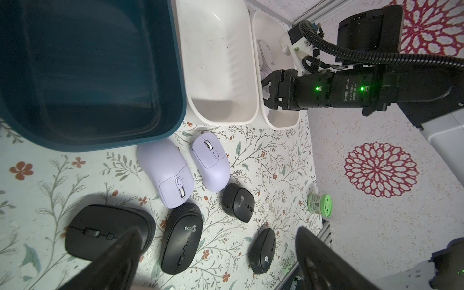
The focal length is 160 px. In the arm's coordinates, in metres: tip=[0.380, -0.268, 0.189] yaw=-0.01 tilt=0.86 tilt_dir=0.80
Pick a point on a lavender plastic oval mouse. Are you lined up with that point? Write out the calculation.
Lavender plastic oval mouse: pixel (208, 153)
Where the gripper would land if it went straight down: (142, 192)
Error right in the picture ≈ 0.098 m
Error up in the picture ≈ 0.056 m
Picture right, in the arm's axes = (cos(yaw), sin(yaw)) = (cos(-0.01), sin(-0.01)) = (1.000, -0.010)
Picture up, in the arm's axes = (-sin(yaw), cos(yaw)) = (0.010, 1.000)
Move = error right × picture right + error up × picture up = 0.098 × (1.000, -0.010) + 0.056 × (0.010, 1.000) = (0.099, 0.055) m
Goal = tip + move = (0.380, -0.268) + (0.099, 0.055) = (0.479, -0.213) m
Length of the move = √(0.099² + 0.055²) = 0.113 m
Lined up (within 0.02 m)? 0.113 ≥ 0.02, so no
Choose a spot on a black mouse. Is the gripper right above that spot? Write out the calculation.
Black mouse: pixel (184, 227)
Where the gripper would land if it went straight down: (142, 192)
Error right in the picture ≈ 0.056 m
Error up in the picture ≈ -0.050 m
Picture right, in the arm's axes = (cos(yaw), sin(yaw)) = (cos(-0.01), sin(-0.01)) = (1.000, -0.010)
Picture up, in the arm's axes = (-sin(yaw), cos(yaw)) = (0.010, 1.000)
Move = error right × picture right + error up × picture up = 0.056 × (1.000, -0.010) + (-0.050) × (0.010, 1.000) = (0.056, -0.051) m
Goal = tip + move = (0.380, -0.268) + (0.056, -0.051) = (0.436, -0.319) m
Length of the move = √(0.056² + (-0.051)²) = 0.076 m
Lined up (within 0.02 m)? 0.076 ≥ 0.02, so no
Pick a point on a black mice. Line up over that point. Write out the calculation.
Black mice: pixel (237, 197)
Where the gripper would land if it went straight down: (142, 192)
Error right in the picture ≈ 0.168 m
Error up in the picture ≈ -0.024 m
Picture right, in the arm's axes = (cos(yaw), sin(yaw)) = (cos(-0.01), sin(-0.01)) = (1.000, -0.010)
Picture up, in the arm's axes = (-sin(yaw), cos(yaw)) = (0.010, 1.000)
Move = error right × picture right + error up × picture up = 0.168 × (1.000, -0.010) + (-0.024) × (0.010, 1.000) = (0.168, -0.026) m
Goal = tip + move = (0.380, -0.268) + (0.168, -0.026) = (0.548, -0.294) m
Length of the move = √(0.168² + (-0.026)²) = 0.170 m
Lined up before moving (within 0.02 m)? 0.170 ≥ 0.02, so no
